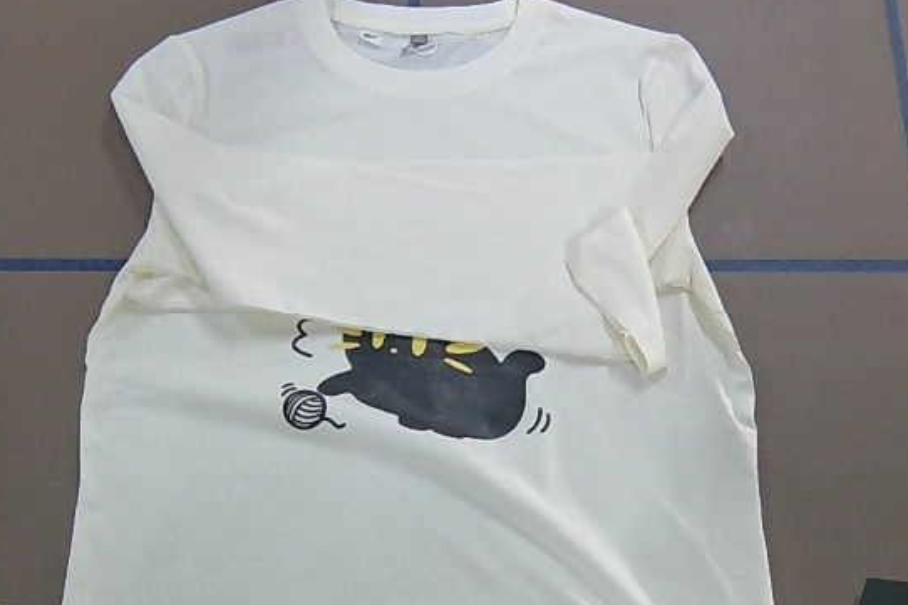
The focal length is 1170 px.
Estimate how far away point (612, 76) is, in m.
0.958
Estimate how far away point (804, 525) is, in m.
0.827
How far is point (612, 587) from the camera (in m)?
0.803
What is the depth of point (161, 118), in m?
0.917
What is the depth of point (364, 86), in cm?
95.0
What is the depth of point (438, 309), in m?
0.875
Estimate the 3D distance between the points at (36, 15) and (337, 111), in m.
0.272
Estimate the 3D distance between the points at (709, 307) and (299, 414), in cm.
31.6
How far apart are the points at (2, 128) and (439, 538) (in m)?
0.486
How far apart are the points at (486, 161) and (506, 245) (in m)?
0.079
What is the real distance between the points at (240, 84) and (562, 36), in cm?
26.8
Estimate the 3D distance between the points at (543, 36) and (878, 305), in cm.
34.9
